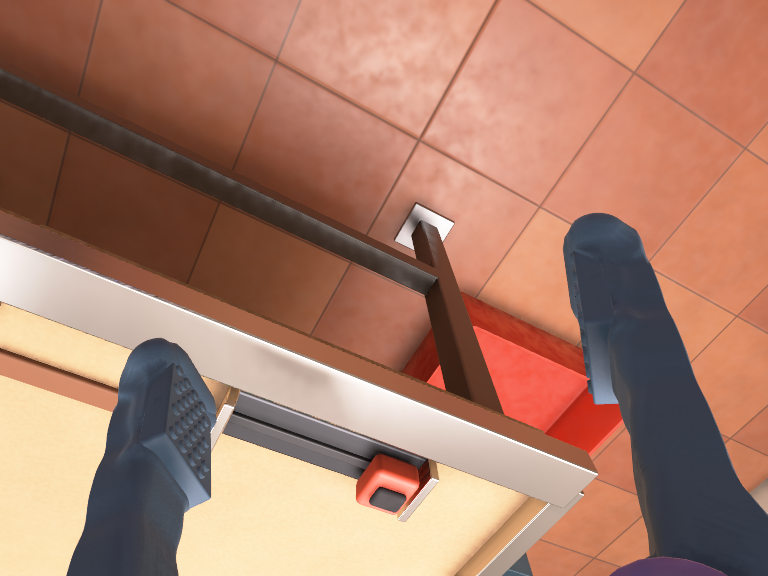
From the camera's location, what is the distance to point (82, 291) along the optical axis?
386 millimetres

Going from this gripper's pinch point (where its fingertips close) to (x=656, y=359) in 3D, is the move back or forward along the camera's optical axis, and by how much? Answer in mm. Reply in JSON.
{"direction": "back", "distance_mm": 54}

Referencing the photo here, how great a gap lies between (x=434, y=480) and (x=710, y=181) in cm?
110.5

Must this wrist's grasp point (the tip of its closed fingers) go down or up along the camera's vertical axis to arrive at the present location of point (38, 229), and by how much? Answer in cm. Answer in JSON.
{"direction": "up", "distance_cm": 5.5}

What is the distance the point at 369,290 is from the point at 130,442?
3.909ft

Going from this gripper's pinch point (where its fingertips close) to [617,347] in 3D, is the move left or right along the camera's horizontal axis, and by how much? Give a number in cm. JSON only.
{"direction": "right", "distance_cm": 4.4}

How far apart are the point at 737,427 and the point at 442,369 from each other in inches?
53.81

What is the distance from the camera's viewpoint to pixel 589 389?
0.10 meters

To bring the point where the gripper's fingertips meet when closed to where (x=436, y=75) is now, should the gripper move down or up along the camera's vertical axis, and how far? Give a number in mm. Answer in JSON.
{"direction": "up", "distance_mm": 459}

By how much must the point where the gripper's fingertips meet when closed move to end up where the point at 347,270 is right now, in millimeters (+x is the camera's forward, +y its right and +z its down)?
(1129, -91, -53)

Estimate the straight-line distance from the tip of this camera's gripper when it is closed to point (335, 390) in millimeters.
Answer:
319

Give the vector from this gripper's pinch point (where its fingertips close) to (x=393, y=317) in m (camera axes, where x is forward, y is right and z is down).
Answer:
(1.200, 0.028, 0.070)

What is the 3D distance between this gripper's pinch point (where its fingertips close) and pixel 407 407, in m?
0.33

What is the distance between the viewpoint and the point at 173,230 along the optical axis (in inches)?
47.10

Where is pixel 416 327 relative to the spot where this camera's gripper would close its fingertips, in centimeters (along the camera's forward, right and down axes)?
(121.8, 9.0, 9.8)

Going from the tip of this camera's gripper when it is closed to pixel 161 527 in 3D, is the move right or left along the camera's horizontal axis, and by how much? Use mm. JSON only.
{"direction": "left", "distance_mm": 40}

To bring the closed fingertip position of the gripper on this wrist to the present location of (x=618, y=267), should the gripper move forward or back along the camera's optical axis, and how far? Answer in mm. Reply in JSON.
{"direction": "back", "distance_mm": 30}

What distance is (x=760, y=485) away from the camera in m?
1.71

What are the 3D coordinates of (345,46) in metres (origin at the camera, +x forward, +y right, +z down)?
(1.022, -0.079, -0.496)

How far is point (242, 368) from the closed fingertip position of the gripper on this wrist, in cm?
32.0
